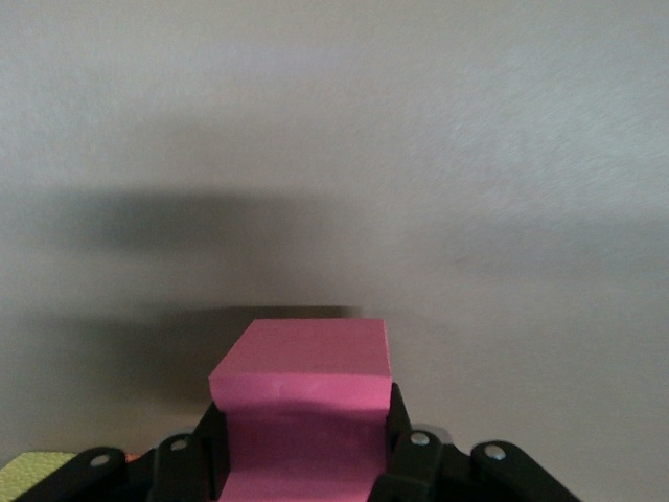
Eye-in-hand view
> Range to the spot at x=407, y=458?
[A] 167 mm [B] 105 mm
[B] 105 mm
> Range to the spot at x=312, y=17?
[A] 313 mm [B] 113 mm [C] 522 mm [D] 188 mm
[D] 188 mm
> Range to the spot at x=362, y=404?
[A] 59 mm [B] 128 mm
[B] 128 mm
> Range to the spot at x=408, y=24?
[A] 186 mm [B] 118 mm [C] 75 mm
[A] 186 mm
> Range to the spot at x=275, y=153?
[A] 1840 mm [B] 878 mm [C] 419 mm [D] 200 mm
[D] 200 mm
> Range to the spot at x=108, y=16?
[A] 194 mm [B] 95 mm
[A] 194 mm
